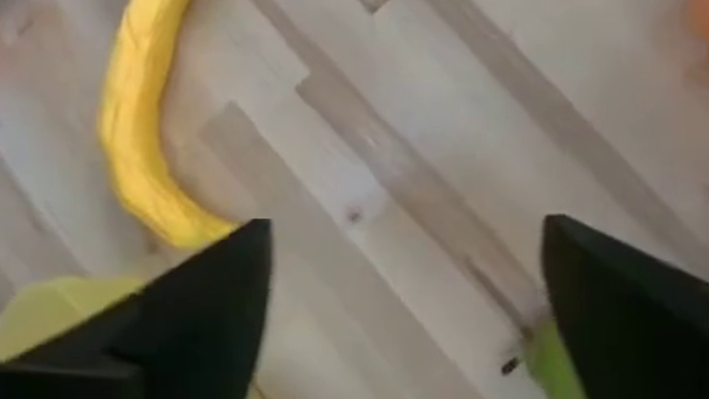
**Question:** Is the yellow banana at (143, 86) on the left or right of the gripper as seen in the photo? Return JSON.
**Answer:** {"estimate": "left"}

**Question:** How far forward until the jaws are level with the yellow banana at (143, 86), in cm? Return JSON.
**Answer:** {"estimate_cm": 19.5}

